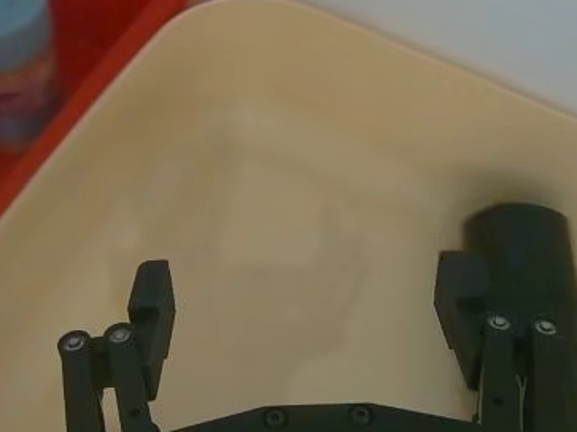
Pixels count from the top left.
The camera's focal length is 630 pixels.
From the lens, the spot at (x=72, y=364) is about 14.6 cm away.
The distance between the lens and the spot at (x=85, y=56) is 31.5 cm.
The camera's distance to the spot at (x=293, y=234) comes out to 30.4 cm.
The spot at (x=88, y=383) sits 14.2 cm from the camera.
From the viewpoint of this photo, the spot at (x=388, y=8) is 26.9 cm away.
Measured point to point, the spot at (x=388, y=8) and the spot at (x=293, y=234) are 11.4 cm apart.
